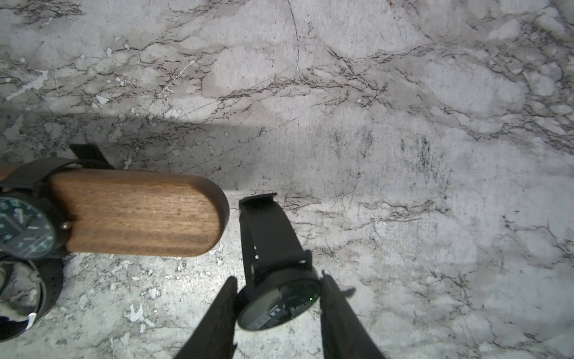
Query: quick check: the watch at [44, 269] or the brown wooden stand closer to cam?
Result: brown wooden stand
